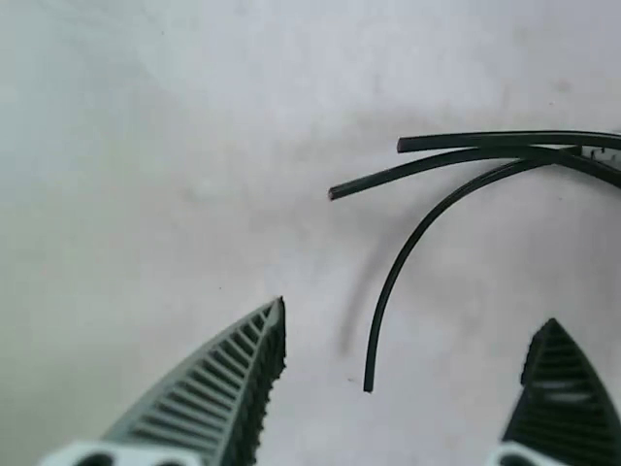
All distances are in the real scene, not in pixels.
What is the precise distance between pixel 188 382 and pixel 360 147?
4.12 inches

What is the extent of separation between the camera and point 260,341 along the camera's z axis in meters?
0.105

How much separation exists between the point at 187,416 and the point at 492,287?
11.8 cm

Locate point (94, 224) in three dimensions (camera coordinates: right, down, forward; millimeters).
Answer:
(-82, -4, 167)

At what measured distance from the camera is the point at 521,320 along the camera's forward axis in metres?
0.159

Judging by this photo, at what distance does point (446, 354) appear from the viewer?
0.525ft

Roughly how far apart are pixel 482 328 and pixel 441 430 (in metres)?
0.040

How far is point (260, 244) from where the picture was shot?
0.163 m

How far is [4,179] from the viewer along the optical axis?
0.169 metres

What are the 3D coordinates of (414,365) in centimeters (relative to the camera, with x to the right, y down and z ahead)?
(3.7, 4.8, 16.1)

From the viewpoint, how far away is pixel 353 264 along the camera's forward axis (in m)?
0.162

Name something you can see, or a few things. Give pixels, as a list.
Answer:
- black cable (388,282)

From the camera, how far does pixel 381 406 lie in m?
0.161

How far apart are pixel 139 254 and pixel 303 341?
70mm

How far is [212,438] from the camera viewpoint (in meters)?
0.081
